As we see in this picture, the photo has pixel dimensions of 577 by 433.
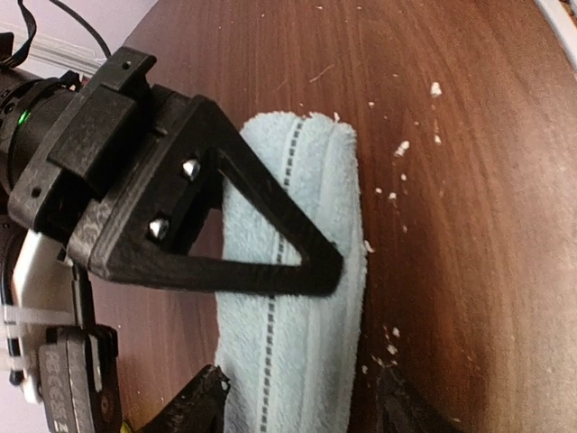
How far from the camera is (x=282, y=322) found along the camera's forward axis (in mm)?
100

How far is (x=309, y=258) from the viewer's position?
0.341ft

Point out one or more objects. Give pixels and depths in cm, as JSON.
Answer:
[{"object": "pale blue towel", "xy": [297, 299], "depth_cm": 10.2}]

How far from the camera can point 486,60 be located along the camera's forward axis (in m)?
0.104

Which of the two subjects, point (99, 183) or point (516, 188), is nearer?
point (99, 183)

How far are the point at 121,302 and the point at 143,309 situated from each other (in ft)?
0.212

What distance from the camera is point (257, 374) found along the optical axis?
96 millimetres

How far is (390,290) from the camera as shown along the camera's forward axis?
125 millimetres

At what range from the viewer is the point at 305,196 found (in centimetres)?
11.1

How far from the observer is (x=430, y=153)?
0.392 ft

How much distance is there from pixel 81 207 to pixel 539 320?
0.529 feet

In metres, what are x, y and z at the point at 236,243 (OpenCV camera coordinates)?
(-0.022, 0.006, 0.108)

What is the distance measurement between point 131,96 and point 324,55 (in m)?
0.123

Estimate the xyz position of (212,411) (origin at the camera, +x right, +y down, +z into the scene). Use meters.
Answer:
(-0.027, 0.060, 0.083)

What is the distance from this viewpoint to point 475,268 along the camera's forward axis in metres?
0.104

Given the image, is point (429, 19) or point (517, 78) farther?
point (429, 19)

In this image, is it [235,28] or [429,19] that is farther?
[235,28]
